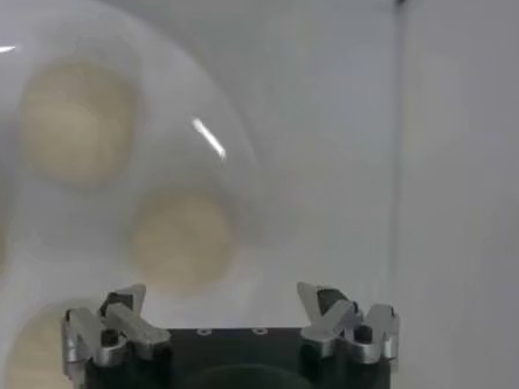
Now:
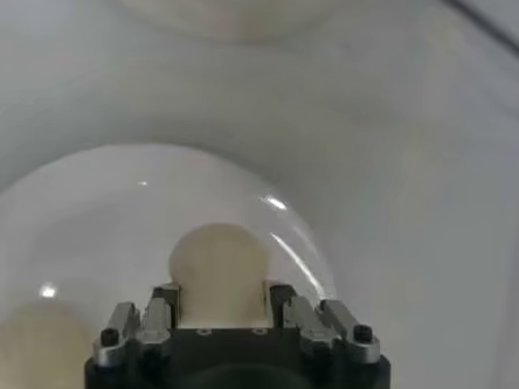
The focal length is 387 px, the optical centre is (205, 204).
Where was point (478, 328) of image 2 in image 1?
[362, 190]
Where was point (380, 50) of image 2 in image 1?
out of view
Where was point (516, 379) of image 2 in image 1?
[393, 231]
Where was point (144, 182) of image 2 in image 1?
[34, 39]
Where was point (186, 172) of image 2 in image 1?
[80, 29]
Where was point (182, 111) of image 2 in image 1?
out of view
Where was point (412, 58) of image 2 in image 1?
out of view
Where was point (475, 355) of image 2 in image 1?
[363, 214]
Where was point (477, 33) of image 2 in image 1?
out of view
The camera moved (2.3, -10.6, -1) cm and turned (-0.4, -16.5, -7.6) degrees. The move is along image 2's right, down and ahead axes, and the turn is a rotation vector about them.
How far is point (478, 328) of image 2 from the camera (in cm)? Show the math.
Same point in image 1: (362, 190)
Lens distortion: small
With the camera's turn undone = (362, 190) rotated by (0.4, 16.5, 7.6) degrees = (514, 218)
Disparity in y = 218 - 328 = -110 px
Pixels from centre = 218 - 204 = 14 px
Depth = (focal length * move down - pixels from centre * move ahead) / disparity = (387 * (-10.6) - 14 * (-1)) / (-110) = (-4102.2 - (-14)) / (-110) = -4088.2 / (-110) = 37.2 cm
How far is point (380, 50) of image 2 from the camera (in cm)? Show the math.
Same point in image 1: out of view, so can't triangulate
Depth by eye ~ 33.5 cm
